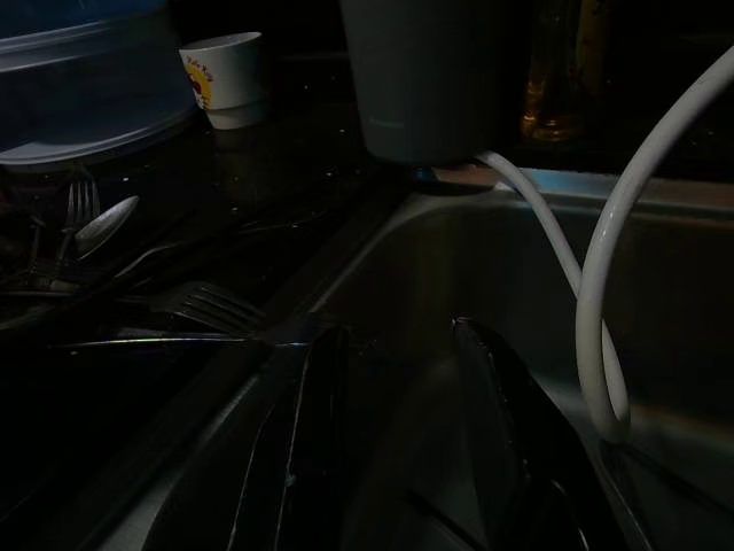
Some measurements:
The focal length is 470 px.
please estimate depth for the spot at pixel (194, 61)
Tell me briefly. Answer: Approximately 45.4 cm.
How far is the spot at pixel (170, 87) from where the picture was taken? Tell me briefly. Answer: Estimated at 51.3 cm.
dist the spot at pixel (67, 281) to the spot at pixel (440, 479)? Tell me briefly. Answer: ~30.6 cm
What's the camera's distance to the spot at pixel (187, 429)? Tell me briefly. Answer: Looks like 20.1 cm.
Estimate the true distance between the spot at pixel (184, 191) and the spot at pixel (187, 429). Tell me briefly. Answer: I get 21.6 cm.
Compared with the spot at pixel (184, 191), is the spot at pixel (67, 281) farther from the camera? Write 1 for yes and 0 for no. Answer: 0
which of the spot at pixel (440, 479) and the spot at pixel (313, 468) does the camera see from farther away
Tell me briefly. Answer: The spot at pixel (440, 479) sits farther back.
